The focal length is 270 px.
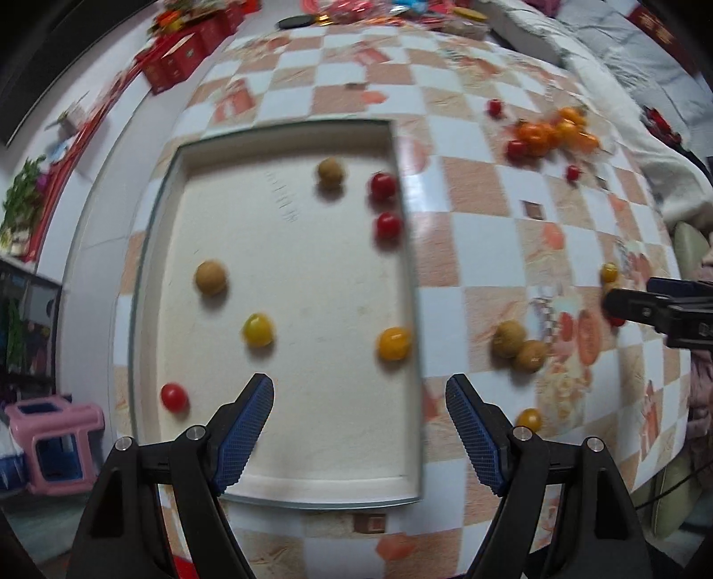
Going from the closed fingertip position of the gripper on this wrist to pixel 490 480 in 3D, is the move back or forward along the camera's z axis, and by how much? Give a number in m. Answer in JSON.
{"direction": "back", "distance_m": 0.069}

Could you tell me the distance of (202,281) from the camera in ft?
0.586

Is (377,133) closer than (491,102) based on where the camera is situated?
Yes

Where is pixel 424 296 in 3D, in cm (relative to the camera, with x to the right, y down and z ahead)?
(4.8, -0.6, 19.8)

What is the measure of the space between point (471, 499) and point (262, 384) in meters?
0.187

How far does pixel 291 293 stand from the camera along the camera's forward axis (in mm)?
194

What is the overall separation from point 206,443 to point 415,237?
0.194 m

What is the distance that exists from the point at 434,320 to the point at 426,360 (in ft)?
0.097

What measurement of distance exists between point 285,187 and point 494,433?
8.87 inches

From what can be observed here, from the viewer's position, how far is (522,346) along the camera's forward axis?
17.3 cm

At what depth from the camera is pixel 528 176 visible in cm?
22.5

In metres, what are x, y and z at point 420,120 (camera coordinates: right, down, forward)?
(0.064, -0.194, 0.238)

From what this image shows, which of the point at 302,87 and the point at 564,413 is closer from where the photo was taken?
the point at 564,413

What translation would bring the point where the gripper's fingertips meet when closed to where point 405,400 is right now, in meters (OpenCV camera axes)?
(0.033, 0.032, 0.052)

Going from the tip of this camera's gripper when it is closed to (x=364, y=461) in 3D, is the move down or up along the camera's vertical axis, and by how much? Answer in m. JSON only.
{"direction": "down", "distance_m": 0.077}

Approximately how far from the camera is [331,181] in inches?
8.25

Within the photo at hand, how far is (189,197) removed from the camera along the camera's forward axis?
0.214 m

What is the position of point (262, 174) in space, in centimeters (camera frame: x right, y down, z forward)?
(-8.7, -11.6, 21.7)

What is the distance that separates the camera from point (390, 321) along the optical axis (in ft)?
0.635

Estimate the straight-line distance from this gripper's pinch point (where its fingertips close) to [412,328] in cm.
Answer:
7.4

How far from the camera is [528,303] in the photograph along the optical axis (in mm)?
196

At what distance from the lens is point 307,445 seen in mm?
173

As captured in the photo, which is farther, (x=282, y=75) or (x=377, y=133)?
(x=282, y=75)

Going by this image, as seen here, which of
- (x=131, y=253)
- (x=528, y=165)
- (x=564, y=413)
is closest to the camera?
(x=564, y=413)

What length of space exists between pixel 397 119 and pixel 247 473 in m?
0.350

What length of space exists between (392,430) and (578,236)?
259mm

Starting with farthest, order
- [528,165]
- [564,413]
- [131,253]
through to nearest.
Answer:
[528,165] > [131,253] > [564,413]
